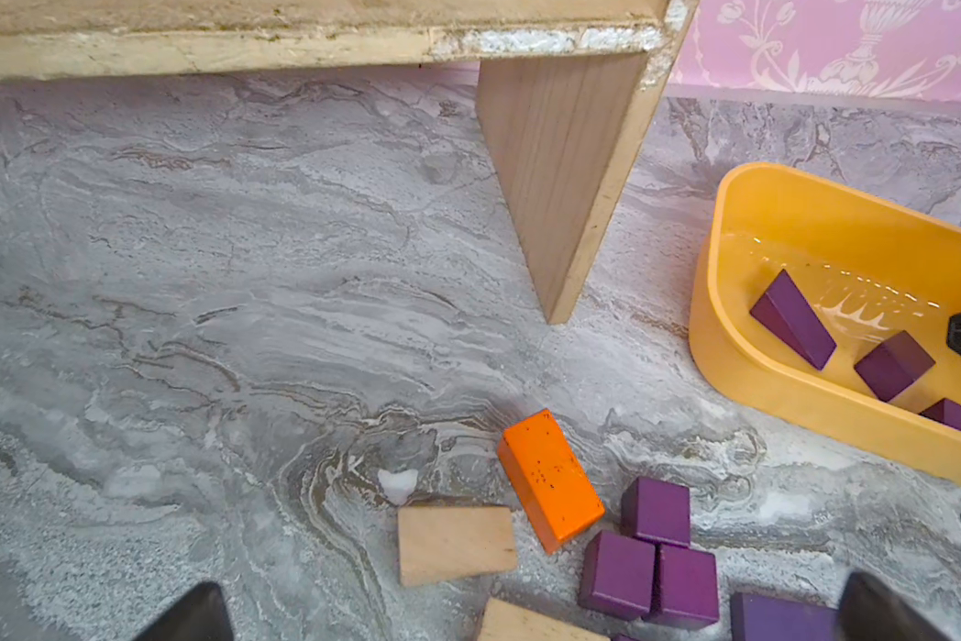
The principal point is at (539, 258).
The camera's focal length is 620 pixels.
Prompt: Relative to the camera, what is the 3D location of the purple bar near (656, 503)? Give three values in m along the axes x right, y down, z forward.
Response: (0.063, 0.122, 0.324)

